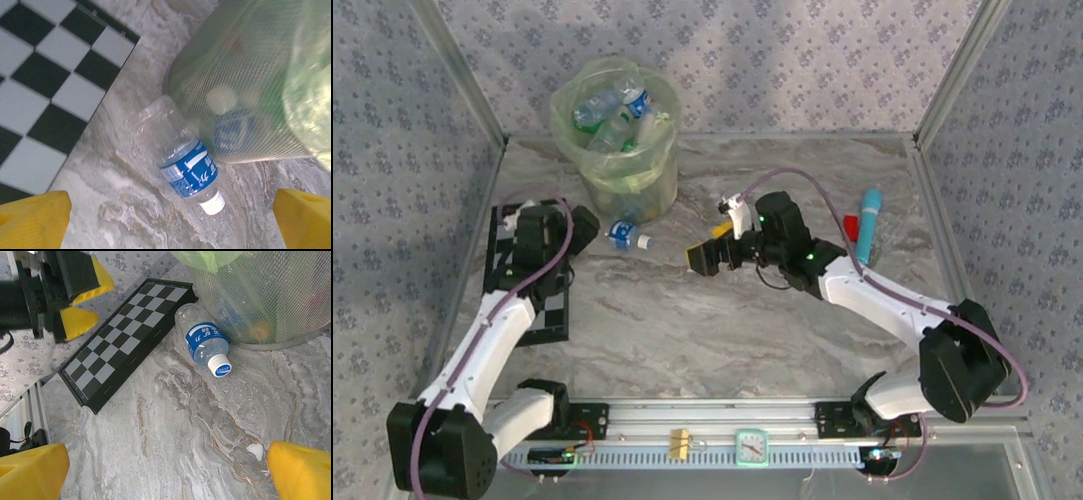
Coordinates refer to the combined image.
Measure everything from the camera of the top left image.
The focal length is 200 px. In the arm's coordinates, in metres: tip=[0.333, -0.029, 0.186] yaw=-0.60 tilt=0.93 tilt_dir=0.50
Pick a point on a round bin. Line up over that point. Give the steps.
Round bin: pixel (243, 104)
Where the gripper would land: (93, 199)
Error right in the image ~ 0.098 m
Error up in the image ~ 0.085 m
Image right, in the arm's axes = (cos(yaw), sin(yaw)) = (cos(-0.60), sin(-0.60)) = (0.825, -0.565)
Image up, in the arm's axes = (-sin(yaw), cos(yaw)) = (0.565, 0.825)
Move = error right * image right + error up * image up = 0.098 * (0.825, -0.565) + 0.085 * (0.565, 0.825) = (0.129, 0.015) m
New position = tip + move = (0.333, -0.029) + (0.129, 0.015) = (0.462, -0.014) m
Distance to move = sqrt(0.129**2 + 0.015**2) = 0.130 m
Lined up already (within 0.02 m)? 0.130 >= 0.02, so no
